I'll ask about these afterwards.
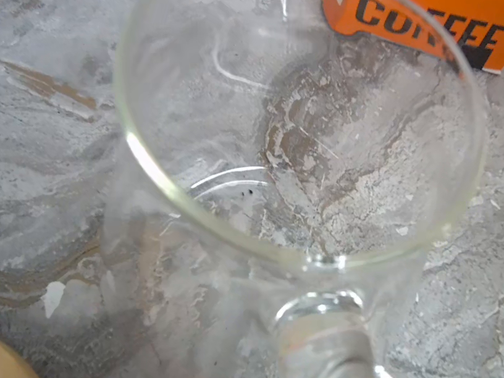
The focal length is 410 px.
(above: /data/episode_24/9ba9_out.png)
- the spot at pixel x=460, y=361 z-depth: 16.8 cm.
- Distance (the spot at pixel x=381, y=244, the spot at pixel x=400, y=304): 2.9 cm.
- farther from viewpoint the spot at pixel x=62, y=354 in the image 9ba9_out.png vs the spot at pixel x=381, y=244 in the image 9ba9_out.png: The spot at pixel x=381, y=244 in the image 9ba9_out.png.
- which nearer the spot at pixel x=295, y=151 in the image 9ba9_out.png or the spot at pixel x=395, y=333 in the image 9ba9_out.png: The spot at pixel x=395, y=333 in the image 9ba9_out.png.
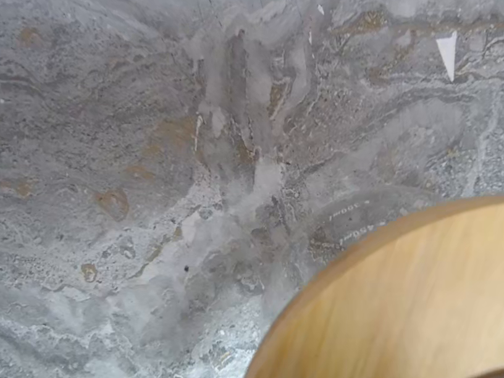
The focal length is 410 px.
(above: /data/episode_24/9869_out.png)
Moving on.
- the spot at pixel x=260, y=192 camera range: 20.1 cm.
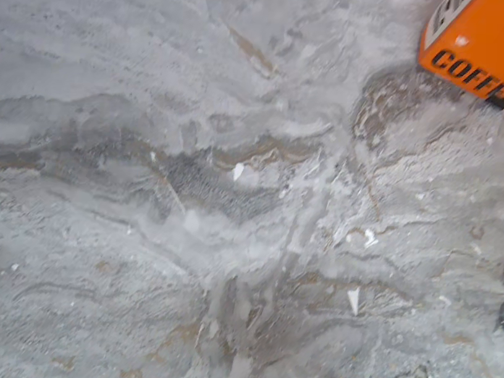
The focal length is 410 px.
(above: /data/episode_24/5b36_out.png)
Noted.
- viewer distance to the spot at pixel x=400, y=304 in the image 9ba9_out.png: 17.6 cm.
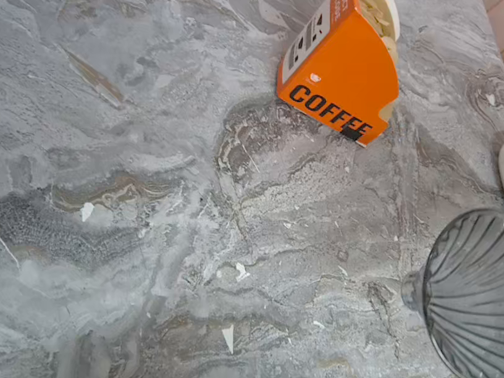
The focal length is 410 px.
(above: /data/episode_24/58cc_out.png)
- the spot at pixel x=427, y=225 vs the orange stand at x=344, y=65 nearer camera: The orange stand at x=344, y=65.
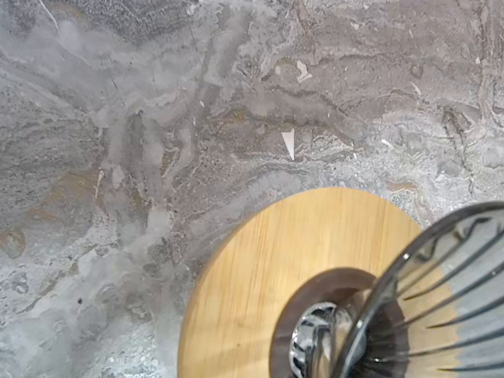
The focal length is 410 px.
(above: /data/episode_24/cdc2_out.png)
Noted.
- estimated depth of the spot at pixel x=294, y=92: 29.6 cm.
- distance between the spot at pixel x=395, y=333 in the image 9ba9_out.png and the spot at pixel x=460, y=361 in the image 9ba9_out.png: 3.2 cm.
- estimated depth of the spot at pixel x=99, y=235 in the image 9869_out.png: 20.9 cm.
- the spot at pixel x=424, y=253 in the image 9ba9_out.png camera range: 18.9 cm.
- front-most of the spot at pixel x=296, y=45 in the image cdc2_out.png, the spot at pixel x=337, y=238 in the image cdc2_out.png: The spot at pixel x=337, y=238 in the image cdc2_out.png.
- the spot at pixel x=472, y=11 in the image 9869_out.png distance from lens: 18.6 cm.
